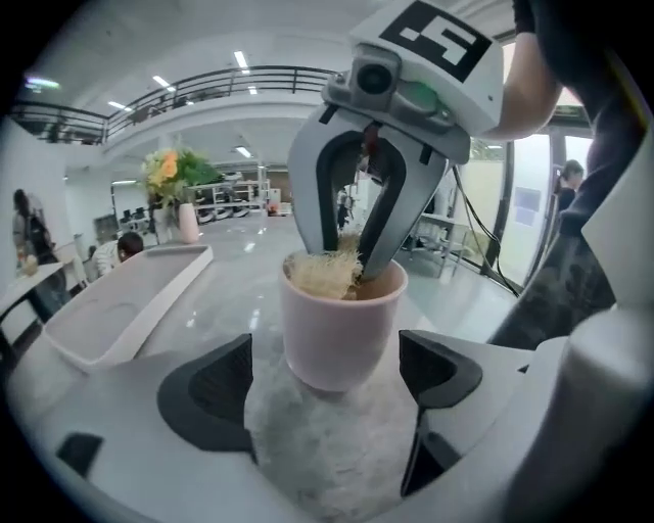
Operator: Report the depth value at the spot at pixel (383,210).
Robot: about 10.2 cm
Operator: Estimate the camera's range to the spot at pixel (348,245).
Robot: about 11.1 cm
Operator: Looking at this photo, is the spot at pixel (464,242) or the spot at pixel (189,263) farther from where the picture was taken?
Robot: the spot at pixel (464,242)
Operator: Which one is deeper in the image, the spot at pixel (449,286) or the spot at pixel (264,299)?
Robot: the spot at pixel (449,286)
Operator: So is the spot at pixel (418,276) further from the camera than 100 cm, would you say?
Robot: yes
Operator: What's the length of the vector from the spot at pixel (418,276) to the spot at pixel (383,210)?
Robot: about 208.8 cm
Operator: What is the direct line distance between the spot at pixel (348,245) and the spot at pixel (189,263)?
Robot: about 33.4 cm
